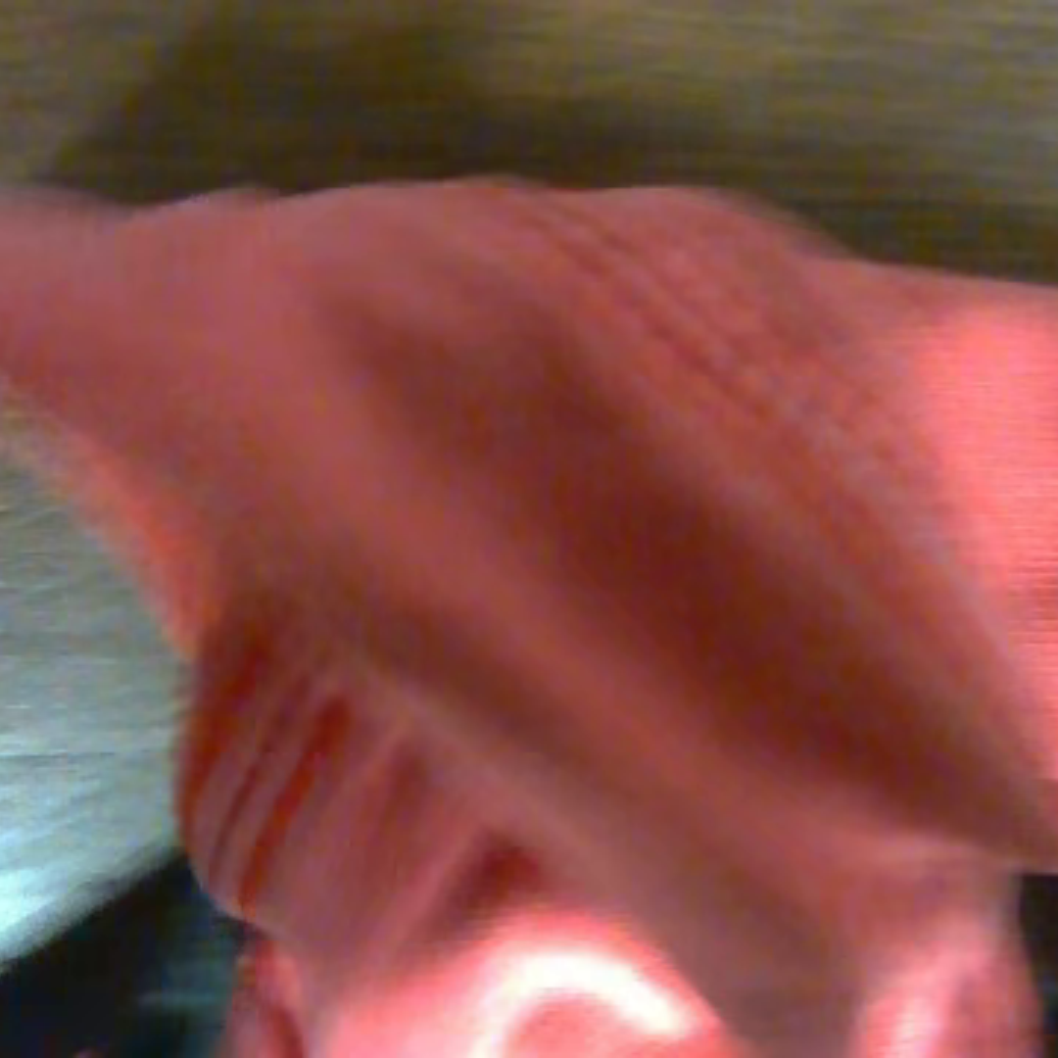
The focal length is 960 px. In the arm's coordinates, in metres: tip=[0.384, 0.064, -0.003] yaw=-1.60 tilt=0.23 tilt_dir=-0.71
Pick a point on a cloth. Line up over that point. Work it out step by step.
Cloth: at (765, 586)
Spot straight below the gripper: (624, 867)
Offset right in the picture ≈ 0.009 m
Offset up in the picture ≈ 0.033 m
Picture right, in the arm's axes = (cos(yaw), sin(yaw)) = (cos(-1.60), sin(-1.60)) = (-0.029, -1.000)
Picture up, in the arm's axes = (-sin(yaw), cos(yaw)) = (1.000, -0.029)
Move = offset right × picture right + offset up × picture up = 0.009 × (-0.029, -1.000) + 0.033 × (1.000, -0.029) = (0.033, -0.010) m
Goal = tip + move = (0.384, 0.064) + (0.033, -0.010) = (0.417, 0.054) m
Length of the move = √(0.033² + (-0.010)²) = 0.034 m
Lined up to begin with (within 0.02 m)? 0.034 ≥ 0.02, so no
